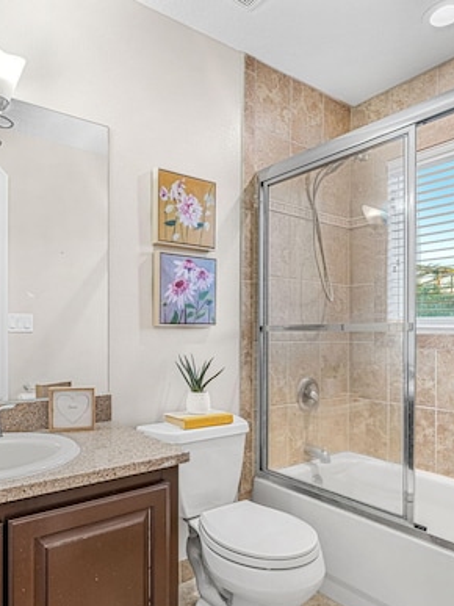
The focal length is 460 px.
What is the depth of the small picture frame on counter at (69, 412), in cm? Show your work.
Edge pixels: (48, 409), (95, 409)
True size ≈ 17.5 cm
Size in pixels = 95 − 48 = 47 px
Depth = focal length × true size / size in pixels = 460 × 17.5 / 47 = 171.3 cm
